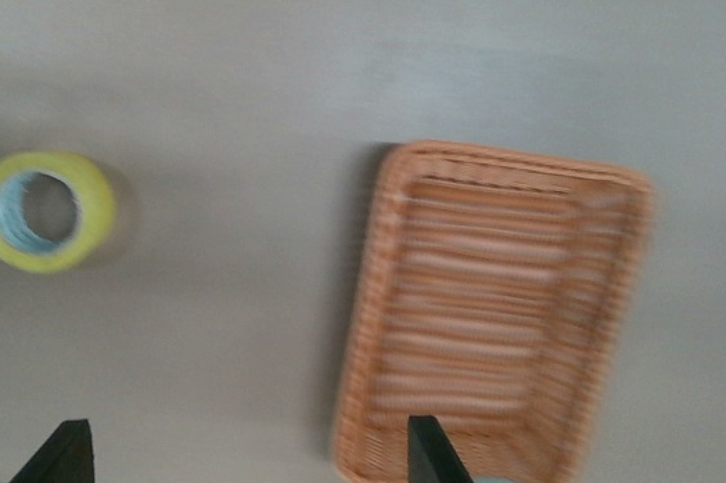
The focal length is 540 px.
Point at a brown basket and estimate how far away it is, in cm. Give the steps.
Position in the image: (502, 253)
Edges: (357, 303), (613, 348)
Apparent size = √((613 − 357)² + (348 − 303)²) = 260 px
True size ≈ 24.5 cm
Distance from the camera = focal length × true size / apparent size = 540 × 24.5 / 260 = 50.9 cm
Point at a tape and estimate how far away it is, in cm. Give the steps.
Position in the image: (0, 222)
Edges: (45, 152), (45, 271)
Apparent size = 271 − 152 = 119 px
True size ≈ 10.7 cm
Distance from the camera = focal length × true size / apparent size = 540 × 10.7 / 119 = 48.6 cm
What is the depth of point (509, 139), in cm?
51.5
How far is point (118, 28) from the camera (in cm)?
48.6
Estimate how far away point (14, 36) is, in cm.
48.5
